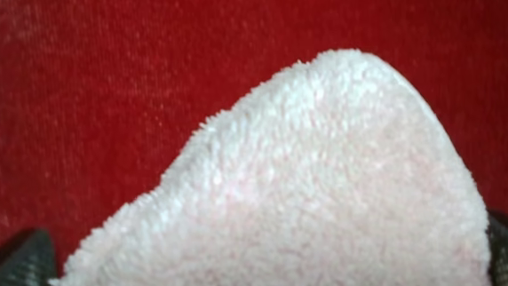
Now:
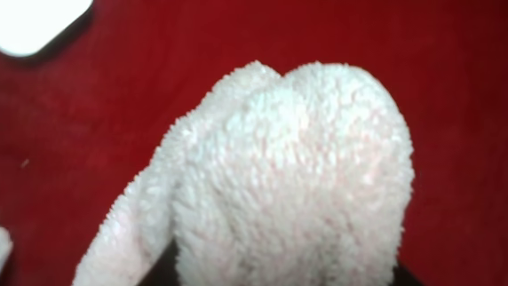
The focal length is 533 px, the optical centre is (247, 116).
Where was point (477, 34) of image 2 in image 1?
out of view
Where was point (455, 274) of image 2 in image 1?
out of view
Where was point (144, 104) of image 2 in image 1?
out of view
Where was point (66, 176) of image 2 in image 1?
out of view
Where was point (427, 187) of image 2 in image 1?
out of view
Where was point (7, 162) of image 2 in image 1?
out of view
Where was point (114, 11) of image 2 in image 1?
out of view
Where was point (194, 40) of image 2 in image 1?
out of view
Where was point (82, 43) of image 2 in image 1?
out of view
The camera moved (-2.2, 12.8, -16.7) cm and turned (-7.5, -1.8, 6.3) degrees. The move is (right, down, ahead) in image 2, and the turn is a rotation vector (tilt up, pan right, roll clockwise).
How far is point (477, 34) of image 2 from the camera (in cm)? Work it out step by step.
Match in image 1: out of view, so can't triangulate
Depth by eye ≈ 35.7 cm
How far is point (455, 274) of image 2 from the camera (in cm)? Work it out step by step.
Match in image 1: out of view, so can't triangulate
Depth by eye ≈ 39.0 cm
